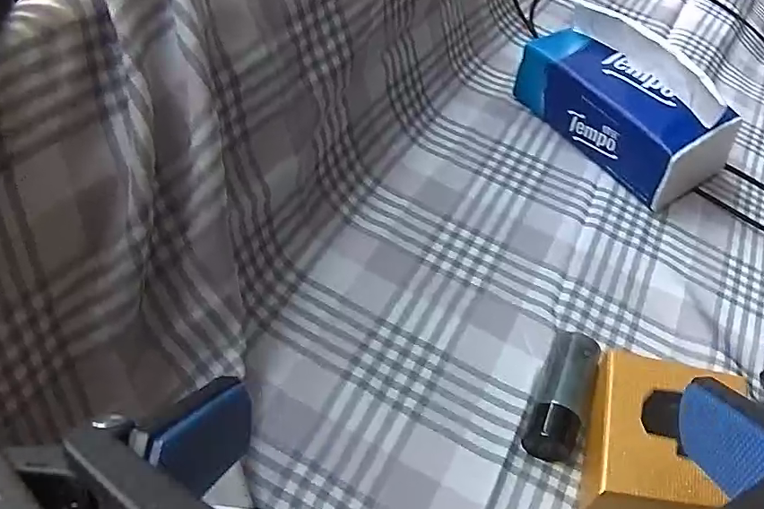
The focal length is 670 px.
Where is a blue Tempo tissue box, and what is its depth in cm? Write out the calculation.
Pixel: (601, 80)
Edges: (545, 34), (715, 171)
Size in pixels = √((715 - 545)² + (171 - 34)²) = 218 px
Actual size ≈ 17.5 cm
Distance from the camera = focal length × actual size / size in pixels = 670 × 17.5 / 218 = 53.8 cm
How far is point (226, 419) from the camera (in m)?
0.115
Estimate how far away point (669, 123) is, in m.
0.468
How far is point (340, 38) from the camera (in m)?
0.398
